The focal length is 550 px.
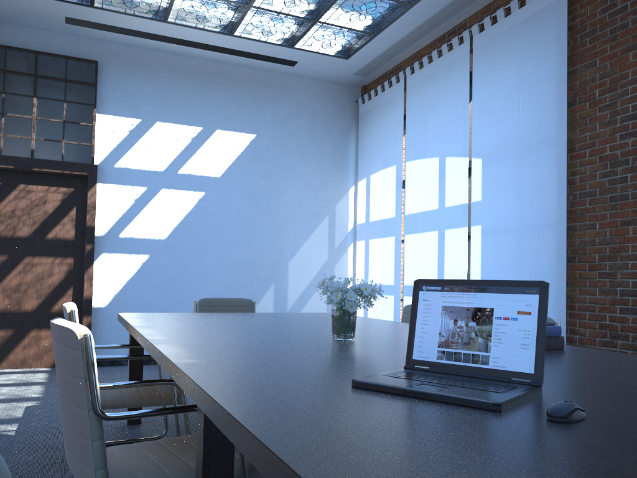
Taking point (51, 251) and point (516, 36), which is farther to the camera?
point (51, 251)

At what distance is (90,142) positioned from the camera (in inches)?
262

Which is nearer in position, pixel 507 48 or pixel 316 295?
pixel 507 48

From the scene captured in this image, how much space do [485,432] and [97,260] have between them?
6.45m

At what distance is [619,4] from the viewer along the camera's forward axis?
427cm

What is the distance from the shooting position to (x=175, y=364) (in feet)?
5.61

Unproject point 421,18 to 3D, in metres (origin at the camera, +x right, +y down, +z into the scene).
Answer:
(1.13, -2.66, 6.05)

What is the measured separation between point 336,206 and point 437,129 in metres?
2.15

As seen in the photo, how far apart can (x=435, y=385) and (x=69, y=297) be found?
20.3 ft

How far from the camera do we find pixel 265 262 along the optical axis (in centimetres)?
755

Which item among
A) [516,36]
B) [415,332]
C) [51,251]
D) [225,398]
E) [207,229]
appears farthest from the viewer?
[207,229]

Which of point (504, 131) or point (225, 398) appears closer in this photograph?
point (225, 398)

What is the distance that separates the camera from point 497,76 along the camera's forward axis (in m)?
5.40

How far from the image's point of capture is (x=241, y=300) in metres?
4.87

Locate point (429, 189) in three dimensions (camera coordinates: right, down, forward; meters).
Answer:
(1.28, -0.83, 6.38)

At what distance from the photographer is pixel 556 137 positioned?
15.4ft

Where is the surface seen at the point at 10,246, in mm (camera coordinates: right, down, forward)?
(-3561, -172, 6381)

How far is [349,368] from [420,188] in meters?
5.12

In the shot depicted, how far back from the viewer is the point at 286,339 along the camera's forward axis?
2.53 meters

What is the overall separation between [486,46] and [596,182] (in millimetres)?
1999

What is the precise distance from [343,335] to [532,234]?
3048 mm

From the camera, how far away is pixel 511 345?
4.69 ft

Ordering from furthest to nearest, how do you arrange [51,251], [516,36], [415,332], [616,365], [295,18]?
[51,251] → [295,18] → [516,36] → [616,365] → [415,332]
